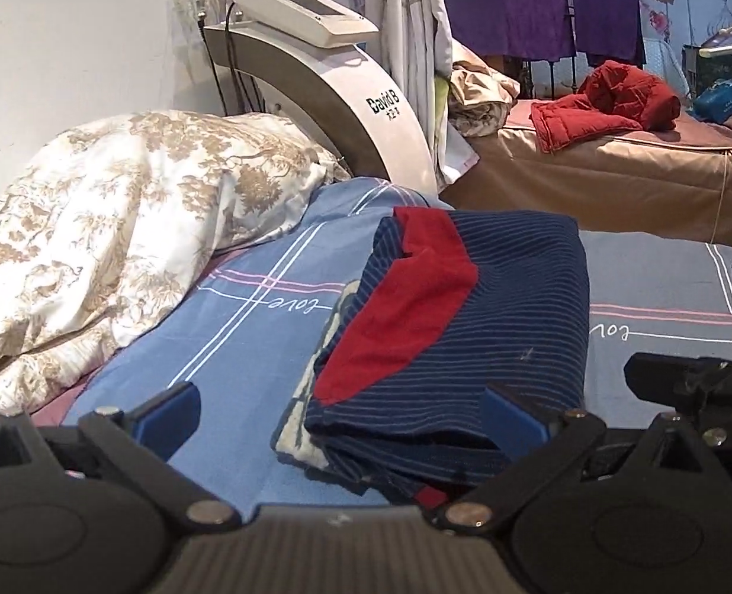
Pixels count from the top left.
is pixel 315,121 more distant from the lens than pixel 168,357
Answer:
yes
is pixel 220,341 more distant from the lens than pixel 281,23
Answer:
no
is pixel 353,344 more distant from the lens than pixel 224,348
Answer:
no
